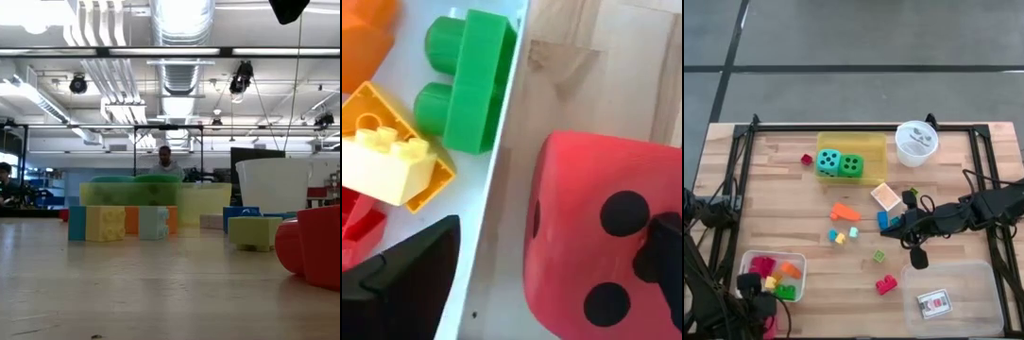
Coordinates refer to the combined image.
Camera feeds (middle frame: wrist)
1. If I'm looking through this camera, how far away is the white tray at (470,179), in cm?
18.1 cm
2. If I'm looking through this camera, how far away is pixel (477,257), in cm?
19.6 cm
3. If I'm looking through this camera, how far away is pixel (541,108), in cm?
17.5 cm
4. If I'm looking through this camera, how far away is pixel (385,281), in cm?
6.3 cm
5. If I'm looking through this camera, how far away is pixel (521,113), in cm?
17.6 cm
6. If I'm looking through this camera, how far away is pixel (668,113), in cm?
17.0 cm
